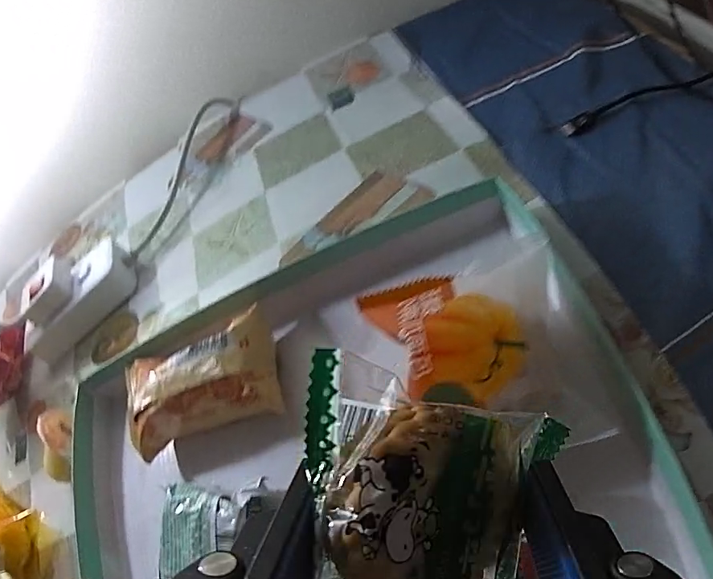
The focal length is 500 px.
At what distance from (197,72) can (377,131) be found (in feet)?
0.656

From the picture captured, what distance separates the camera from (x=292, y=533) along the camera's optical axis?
0.085 meters

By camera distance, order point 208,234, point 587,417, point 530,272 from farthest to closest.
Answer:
1. point 208,234
2. point 530,272
3. point 587,417

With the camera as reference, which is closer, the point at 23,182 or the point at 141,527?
the point at 141,527

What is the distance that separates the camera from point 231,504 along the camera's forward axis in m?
0.206

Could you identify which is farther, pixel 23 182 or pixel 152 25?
pixel 23 182

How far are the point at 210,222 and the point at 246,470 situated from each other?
0.201 metres

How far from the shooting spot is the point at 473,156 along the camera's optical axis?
304mm

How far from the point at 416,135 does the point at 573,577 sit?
31.1 cm

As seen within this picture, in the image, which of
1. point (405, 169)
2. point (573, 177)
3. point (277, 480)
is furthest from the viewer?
point (405, 169)

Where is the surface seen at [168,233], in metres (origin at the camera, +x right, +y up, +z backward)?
(-0.155, 0.048, -0.386)

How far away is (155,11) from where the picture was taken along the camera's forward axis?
36.6 cm

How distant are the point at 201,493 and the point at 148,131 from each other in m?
0.364

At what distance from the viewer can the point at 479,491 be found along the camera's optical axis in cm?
9.6

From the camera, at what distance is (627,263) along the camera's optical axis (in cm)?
22.9

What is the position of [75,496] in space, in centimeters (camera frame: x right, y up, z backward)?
(-17.4, -11.7, -24.4)

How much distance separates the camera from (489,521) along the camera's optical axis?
95 mm

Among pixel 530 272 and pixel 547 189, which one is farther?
pixel 547 189

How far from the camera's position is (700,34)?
1.022 feet

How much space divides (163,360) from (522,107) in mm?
284

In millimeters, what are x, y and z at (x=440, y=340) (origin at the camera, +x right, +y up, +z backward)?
(32, -20, -187)

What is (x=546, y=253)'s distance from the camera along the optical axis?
0.690 feet

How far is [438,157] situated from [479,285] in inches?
5.67
